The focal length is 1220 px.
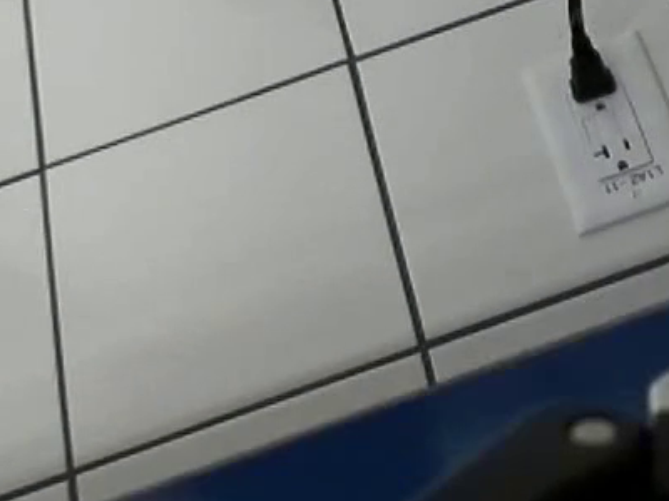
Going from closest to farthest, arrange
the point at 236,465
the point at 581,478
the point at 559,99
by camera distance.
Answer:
1. the point at 581,478
2. the point at 236,465
3. the point at 559,99

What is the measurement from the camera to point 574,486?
0.363 ft

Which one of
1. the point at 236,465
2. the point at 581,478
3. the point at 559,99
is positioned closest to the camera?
the point at 581,478

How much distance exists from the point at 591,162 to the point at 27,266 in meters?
0.341

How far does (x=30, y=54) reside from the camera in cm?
86.4

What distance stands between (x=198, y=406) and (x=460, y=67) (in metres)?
0.247

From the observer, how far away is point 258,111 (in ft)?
2.557

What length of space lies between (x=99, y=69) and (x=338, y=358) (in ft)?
0.902

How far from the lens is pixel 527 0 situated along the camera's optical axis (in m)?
0.746

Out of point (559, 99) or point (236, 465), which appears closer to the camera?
point (236, 465)

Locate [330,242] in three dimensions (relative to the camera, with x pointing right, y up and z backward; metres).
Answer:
(-0.001, 0.005, -0.721)

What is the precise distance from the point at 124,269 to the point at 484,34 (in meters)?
0.254

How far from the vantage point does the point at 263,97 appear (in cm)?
78.3

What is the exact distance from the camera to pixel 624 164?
2.210ft

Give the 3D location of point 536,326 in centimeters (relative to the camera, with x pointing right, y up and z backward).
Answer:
(10.7, -4.1, -65.3)

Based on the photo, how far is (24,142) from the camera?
831 mm

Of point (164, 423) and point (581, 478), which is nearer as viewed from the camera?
point (581, 478)

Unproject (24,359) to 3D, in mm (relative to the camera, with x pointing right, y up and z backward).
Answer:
(-170, -62, -758)

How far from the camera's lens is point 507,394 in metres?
0.281

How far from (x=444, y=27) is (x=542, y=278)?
0.187 m

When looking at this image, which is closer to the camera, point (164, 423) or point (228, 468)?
point (228, 468)

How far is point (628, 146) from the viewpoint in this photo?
678 mm

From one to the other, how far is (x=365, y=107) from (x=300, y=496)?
19.13 inches
